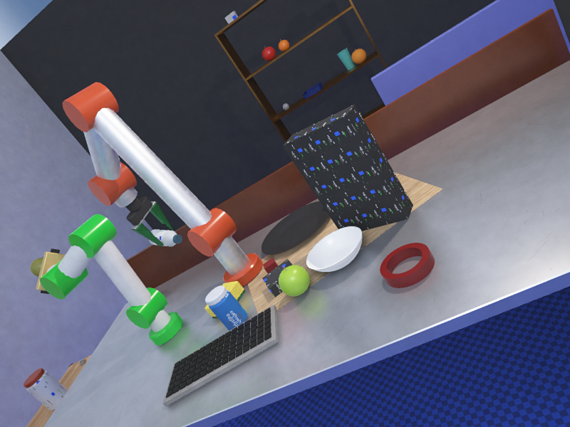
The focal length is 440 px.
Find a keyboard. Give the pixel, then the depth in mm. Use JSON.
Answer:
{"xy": [222, 354], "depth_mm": 983}

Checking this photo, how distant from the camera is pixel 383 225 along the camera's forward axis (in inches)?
42.23

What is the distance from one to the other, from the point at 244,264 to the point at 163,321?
284mm

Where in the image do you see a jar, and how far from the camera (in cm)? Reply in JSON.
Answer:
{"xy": [226, 307], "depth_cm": 105.0}

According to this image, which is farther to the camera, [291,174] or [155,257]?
[155,257]

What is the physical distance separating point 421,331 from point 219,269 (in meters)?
0.885

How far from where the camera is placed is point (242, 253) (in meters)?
1.273

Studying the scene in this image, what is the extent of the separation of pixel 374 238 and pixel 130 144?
0.688 metres

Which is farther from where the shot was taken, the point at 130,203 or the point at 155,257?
the point at 155,257

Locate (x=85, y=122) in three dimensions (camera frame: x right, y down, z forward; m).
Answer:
(-0.521, -0.239, 1.145)

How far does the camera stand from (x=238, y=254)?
1258mm

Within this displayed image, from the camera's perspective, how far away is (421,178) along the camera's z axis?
3.828 ft

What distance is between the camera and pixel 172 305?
1.463 m

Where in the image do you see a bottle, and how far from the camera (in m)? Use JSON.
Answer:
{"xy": [167, 237], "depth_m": 1.463}

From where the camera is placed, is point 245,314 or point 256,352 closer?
point 256,352

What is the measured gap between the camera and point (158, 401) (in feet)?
3.330

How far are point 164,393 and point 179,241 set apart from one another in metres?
0.549

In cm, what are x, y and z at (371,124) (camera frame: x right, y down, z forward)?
(28.7, -29.5, 145.4)

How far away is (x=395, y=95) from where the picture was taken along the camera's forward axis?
2.032 m

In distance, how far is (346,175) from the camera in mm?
1030
